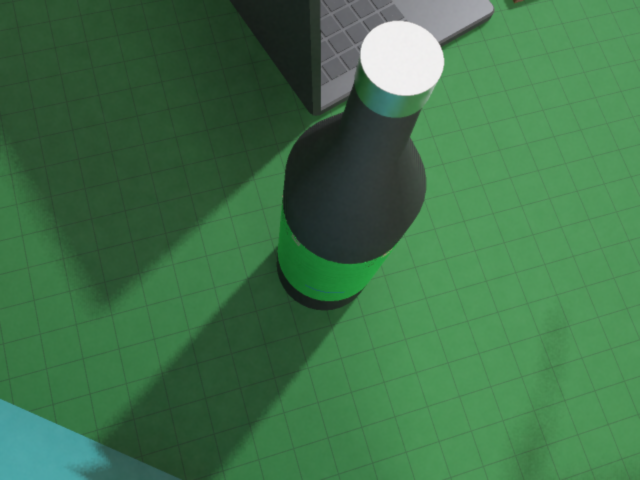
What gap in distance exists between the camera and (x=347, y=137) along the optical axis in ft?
0.89

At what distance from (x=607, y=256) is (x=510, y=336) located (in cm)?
11.4

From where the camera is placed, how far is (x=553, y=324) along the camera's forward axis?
0.52 m

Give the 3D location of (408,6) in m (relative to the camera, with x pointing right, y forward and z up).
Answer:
(0.081, 0.578, 0.213)

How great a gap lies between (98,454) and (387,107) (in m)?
0.30

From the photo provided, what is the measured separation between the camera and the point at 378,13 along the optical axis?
1.879ft

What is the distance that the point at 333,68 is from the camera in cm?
55.1

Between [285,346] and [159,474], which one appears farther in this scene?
[285,346]

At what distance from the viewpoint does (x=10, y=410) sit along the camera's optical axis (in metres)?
0.43

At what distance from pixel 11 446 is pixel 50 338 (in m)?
0.18

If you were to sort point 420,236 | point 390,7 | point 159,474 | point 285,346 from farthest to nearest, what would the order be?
point 390,7
point 420,236
point 285,346
point 159,474

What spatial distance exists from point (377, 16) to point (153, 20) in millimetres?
200

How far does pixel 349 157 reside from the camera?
0.926ft

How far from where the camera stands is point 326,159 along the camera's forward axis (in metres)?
0.30

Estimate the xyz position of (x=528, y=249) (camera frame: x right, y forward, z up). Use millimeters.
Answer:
(175, 534, -8)

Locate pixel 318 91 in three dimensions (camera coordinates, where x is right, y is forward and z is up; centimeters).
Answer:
(-0.1, 50.3, 11.8)

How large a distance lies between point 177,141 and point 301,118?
0.11 metres

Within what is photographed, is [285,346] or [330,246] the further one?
[285,346]

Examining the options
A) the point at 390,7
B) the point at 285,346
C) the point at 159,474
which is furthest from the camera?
the point at 390,7

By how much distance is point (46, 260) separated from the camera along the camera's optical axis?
0.49 meters

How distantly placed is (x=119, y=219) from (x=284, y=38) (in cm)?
19.3

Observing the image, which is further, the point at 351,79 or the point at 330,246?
the point at 351,79

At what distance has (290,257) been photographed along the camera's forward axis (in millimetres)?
408
